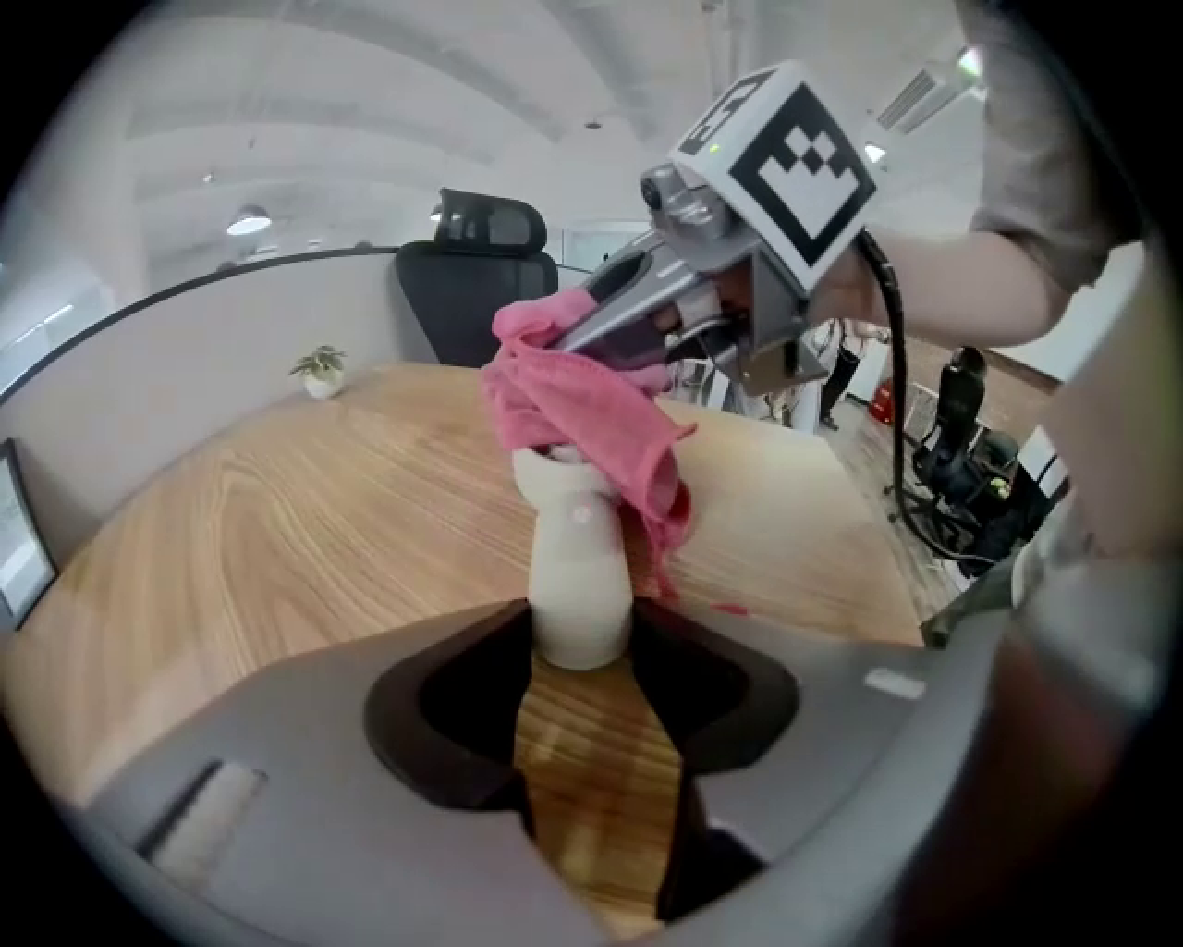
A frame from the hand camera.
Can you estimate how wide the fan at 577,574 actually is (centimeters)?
To fit around the fan at 577,574, the fingers should spread 3.7cm.
